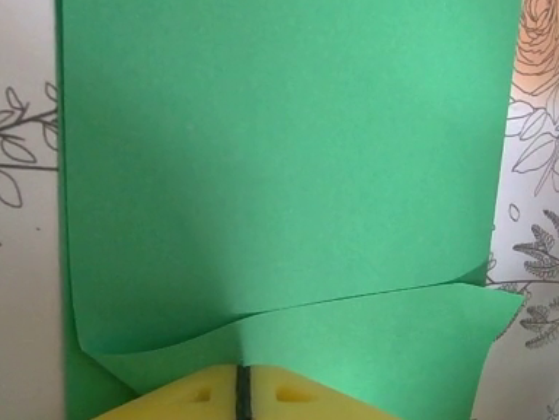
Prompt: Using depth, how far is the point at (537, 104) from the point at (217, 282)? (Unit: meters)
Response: approx 0.09 m

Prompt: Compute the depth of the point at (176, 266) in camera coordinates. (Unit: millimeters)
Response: 85 mm.

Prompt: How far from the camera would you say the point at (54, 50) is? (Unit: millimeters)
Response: 68 mm or so.

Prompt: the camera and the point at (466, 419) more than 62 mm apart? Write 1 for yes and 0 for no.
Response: 1

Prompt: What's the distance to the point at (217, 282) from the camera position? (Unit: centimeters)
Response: The depth is 9 cm.

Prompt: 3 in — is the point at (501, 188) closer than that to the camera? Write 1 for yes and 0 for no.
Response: 0

